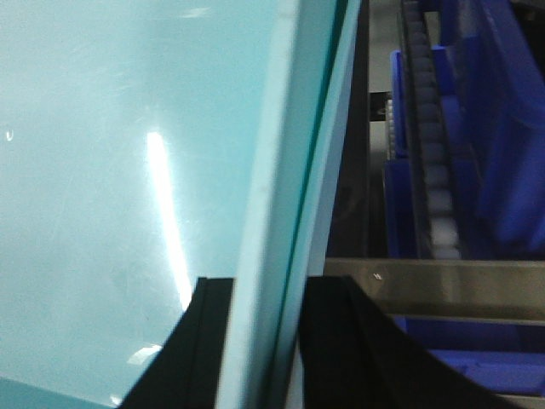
Question: How far away from the viewer does the surface at (117,178) sit?
Answer: about 202 mm

Question: Depth of the bin seen at (111,169) from the viewer?
Answer: about 204 mm

Question: What's the 3D distance the surface at (444,376) to the bin seen at (111,169)?
Answer: about 177 mm

Question: Can you tell how far the surface at (335,268) is from the camera?
Answer: about 349 mm

Question: which one is more distant the surface at (413,39) or the surface at (444,376)
Answer: the surface at (413,39)

Question: Which is closer to where the photo was taken from, the surface at (261,196) or the surface at (73,43)?
Answer: the surface at (261,196)

Question: What's the distance to the surface at (379,340) from the camera position?
Answer: about 79 mm

Question: How much is the distance from the surface at (379,340) to the surface at (117,178)?
Answer: about 159 mm

